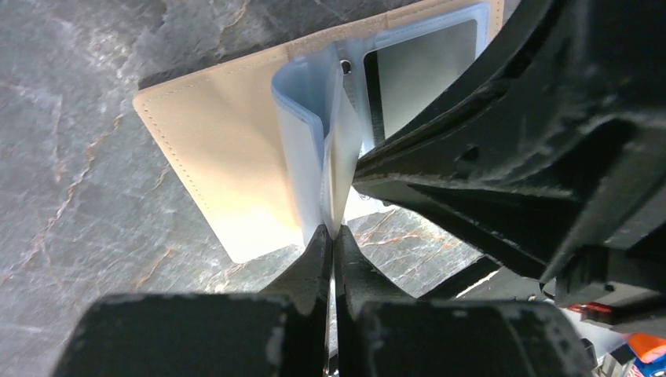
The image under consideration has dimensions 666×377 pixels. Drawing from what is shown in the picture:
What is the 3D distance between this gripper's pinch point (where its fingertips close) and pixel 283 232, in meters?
0.047

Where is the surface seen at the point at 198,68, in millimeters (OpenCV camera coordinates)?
(-53, -46, 127)

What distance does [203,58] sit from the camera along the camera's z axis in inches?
4.95

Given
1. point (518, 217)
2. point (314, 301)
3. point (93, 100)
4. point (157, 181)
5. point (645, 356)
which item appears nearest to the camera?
point (314, 301)

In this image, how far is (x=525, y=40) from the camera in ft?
0.221

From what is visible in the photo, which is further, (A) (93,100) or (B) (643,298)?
(A) (93,100)

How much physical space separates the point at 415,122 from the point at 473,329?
0.084m

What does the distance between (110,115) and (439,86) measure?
0.139 metres

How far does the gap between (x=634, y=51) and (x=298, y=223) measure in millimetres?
163

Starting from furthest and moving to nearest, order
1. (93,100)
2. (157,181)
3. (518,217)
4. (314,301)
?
1. (157,181)
2. (93,100)
3. (518,217)
4. (314,301)

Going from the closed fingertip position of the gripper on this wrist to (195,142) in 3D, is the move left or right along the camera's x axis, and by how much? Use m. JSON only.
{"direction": "left", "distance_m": 0.058}

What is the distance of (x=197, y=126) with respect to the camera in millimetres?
139

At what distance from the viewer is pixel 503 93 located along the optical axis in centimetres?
7.3

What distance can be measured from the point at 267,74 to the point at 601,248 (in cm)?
12.1

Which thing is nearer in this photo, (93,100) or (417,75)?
(93,100)

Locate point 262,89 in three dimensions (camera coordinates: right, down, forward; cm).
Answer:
(-3.1, -4.1, 13.8)

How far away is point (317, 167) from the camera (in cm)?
12.8

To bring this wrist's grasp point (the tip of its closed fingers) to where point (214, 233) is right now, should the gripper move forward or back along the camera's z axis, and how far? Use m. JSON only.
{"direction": "forward", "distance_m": 0.024}

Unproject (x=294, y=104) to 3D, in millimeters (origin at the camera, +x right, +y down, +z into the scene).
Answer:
(-16, -32, 127)

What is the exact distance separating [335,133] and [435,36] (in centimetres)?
6.9

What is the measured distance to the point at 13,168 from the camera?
0.126 m

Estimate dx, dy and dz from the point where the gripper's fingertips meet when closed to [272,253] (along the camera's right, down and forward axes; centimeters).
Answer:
(-3.6, 1.8, 4.6)

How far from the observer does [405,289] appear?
266 millimetres

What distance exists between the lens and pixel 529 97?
2.23 inches

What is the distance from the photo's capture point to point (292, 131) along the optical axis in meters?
0.134

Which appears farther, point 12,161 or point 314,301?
point 12,161

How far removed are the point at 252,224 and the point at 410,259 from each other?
123mm
